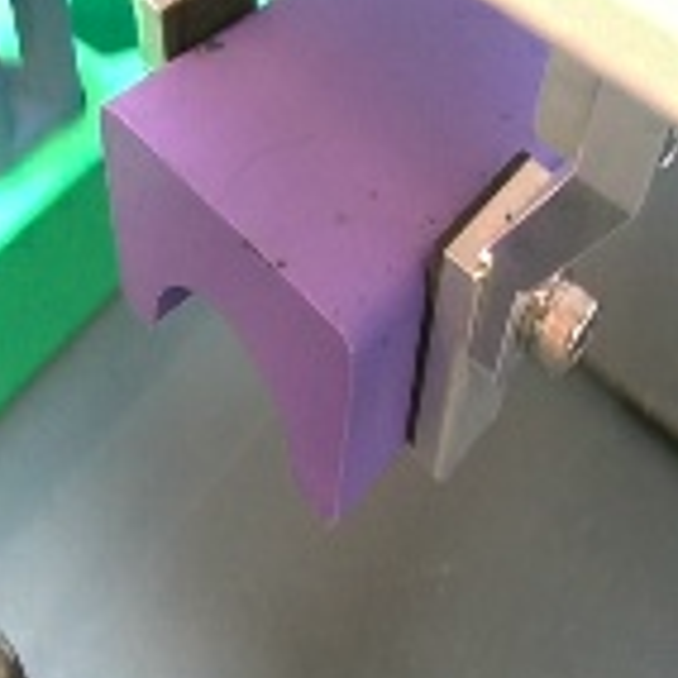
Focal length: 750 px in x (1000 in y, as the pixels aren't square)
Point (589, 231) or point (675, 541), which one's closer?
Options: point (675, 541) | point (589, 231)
point (589, 231)
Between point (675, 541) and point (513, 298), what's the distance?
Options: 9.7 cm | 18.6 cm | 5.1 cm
18.6 cm
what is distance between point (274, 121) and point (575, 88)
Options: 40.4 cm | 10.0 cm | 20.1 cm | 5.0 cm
5.0 cm
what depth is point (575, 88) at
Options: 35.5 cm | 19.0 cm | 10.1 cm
10.1 cm
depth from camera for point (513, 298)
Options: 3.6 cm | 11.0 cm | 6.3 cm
11.0 cm
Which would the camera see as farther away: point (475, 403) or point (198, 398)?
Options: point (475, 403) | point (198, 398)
point (198, 398)
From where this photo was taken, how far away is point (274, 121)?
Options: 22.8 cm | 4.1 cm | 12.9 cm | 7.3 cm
12.9 cm
